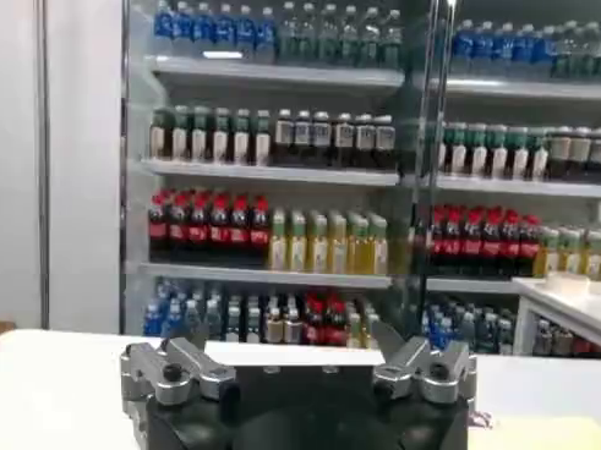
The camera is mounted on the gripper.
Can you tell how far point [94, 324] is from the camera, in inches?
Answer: 78.2 in
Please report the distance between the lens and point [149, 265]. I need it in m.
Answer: 1.369 m
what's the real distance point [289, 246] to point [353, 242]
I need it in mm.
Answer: 227 mm
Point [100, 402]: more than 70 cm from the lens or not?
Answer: No
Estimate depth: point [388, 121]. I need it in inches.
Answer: 58.3 in
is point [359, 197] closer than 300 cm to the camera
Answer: Yes
